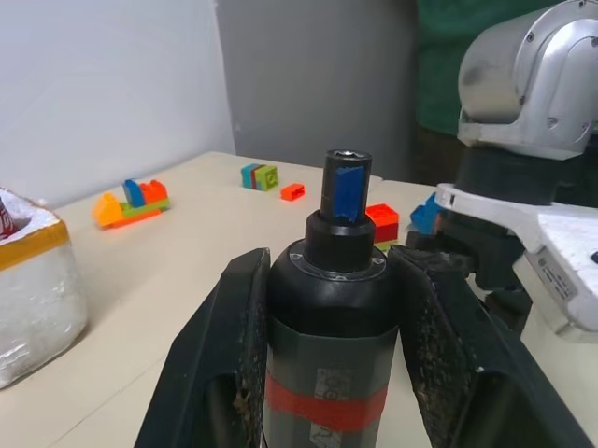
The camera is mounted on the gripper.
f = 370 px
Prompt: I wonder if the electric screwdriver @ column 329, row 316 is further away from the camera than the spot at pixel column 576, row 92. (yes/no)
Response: No

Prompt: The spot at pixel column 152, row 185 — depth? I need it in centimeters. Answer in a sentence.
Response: Seen from the camera, the spot at pixel column 152, row 185 lies at a depth of 51.0 cm.

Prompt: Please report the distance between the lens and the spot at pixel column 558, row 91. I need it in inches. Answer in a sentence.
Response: The spot at pixel column 558, row 91 has a depth from the camera of 6.0 in.

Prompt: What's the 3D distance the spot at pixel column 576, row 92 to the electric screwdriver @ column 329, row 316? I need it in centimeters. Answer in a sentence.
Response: distance from the spot at pixel column 576, row 92 to the electric screwdriver @ column 329, row 316 is roughly 15.2 cm

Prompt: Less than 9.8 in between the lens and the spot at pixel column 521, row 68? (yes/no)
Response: Yes

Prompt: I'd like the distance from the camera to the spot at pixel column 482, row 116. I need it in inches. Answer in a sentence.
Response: Along the camera's viewing axis, the spot at pixel column 482, row 116 is 7.1 in out.

